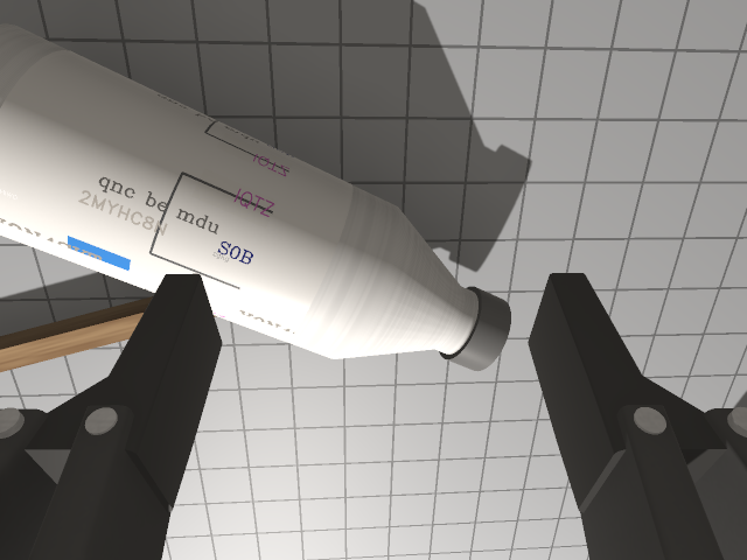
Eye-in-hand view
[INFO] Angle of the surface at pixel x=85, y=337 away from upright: 90°
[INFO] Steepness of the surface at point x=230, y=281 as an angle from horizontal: 8°
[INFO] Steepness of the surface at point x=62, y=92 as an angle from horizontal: 53°
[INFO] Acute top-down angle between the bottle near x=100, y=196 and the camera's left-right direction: 27°
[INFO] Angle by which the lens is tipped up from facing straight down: 26°
